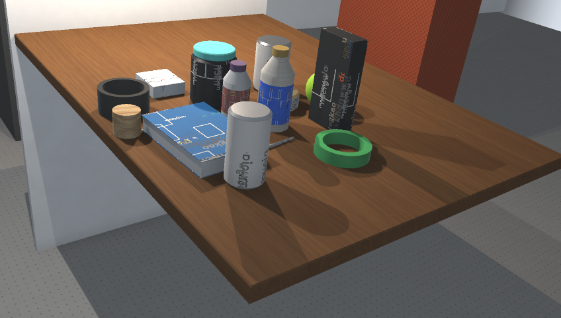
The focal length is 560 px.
Prompt: Distance from the jar @ 210,71 to the cylinder @ 126,121?
[a] 101 mm
[b] 805 mm
[c] 202 mm
[d] 403 mm
Response: [c]

Prompt: Looking at this photo, what's the depth of the jar @ 210,71?
[a] 1065 mm
[b] 497 mm
Response: [a]

Prompt: Could you figure out which of the cylinder @ 126,121 and the spot at pixel 198,96 is farther away?
[a] the spot at pixel 198,96
[b] the cylinder @ 126,121
Response: [a]

Prompt: What is the depth value of the bottle @ 235,85?
[a] 360 mm
[b] 1029 mm
[c] 213 mm
[d] 608 mm
Response: [b]

Prompt: Under 340 mm from the camera, the spot at pixel 251,167?
[a] No
[b] Yes
Response: [a]

